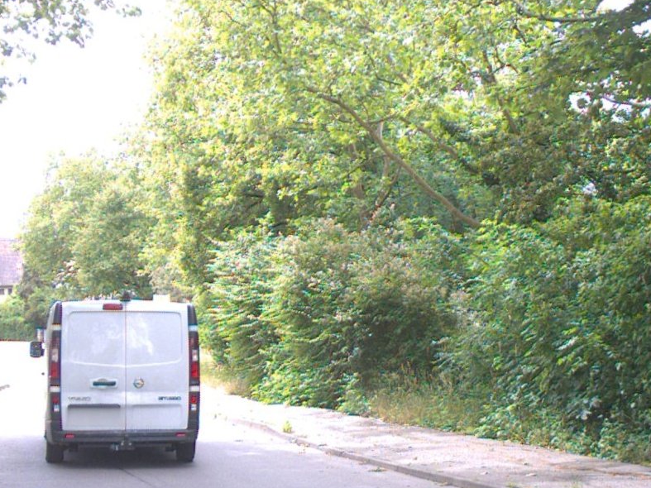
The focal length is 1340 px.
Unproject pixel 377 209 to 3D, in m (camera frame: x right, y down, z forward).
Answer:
(1.21, -0.75, 30.81)

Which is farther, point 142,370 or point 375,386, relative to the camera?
point 375,386

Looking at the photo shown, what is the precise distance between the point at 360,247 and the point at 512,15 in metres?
9.22

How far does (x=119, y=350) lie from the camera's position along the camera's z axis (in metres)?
15.5

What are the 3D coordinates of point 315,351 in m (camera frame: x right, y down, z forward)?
(-0.19, 2.05, 26.80)

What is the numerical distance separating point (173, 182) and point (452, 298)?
60.5ft

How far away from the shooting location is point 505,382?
802 inches

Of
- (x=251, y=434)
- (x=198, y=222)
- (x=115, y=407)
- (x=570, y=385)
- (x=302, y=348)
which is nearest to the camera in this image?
(x=115, y=407)

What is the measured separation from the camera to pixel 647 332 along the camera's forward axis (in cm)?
1515

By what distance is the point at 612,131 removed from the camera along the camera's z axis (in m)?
20.2

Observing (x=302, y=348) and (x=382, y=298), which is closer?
(x=382, y=298)

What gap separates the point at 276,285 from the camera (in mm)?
27272

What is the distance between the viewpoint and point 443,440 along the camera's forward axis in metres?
18.2

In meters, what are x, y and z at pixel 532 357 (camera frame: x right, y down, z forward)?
(2.81, 1.47, 18.04)

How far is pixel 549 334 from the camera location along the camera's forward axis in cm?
1731

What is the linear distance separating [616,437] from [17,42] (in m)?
10.2

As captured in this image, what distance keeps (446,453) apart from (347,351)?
8.55 metres

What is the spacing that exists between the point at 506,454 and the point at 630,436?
159 cm

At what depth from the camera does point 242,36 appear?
1091 inches

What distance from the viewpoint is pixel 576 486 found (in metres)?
12.1

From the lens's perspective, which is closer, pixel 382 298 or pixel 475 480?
pixel 475 480

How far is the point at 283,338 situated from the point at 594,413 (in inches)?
573

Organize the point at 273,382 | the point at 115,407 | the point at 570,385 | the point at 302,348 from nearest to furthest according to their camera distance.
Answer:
the point at 115,407
the point at 570,385
the point at 302,348
the point at 273,382
